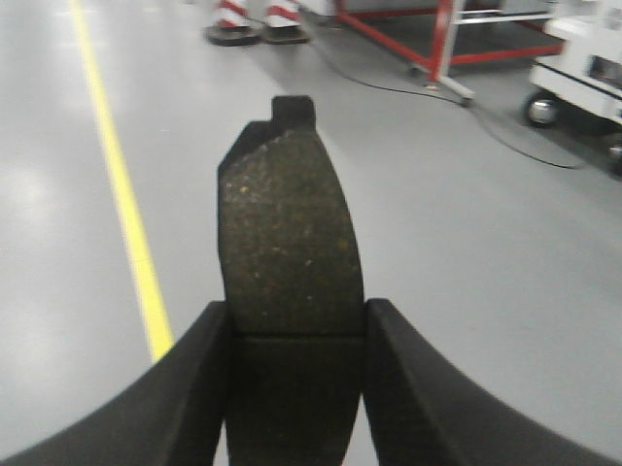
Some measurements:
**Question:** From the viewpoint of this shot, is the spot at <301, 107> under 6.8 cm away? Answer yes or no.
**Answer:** No.

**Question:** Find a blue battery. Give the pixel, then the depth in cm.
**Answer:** No blue battery in view.

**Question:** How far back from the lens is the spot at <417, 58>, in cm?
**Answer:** 303 cm.

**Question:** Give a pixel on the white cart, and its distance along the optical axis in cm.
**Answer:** <583, 58>, 221 cm

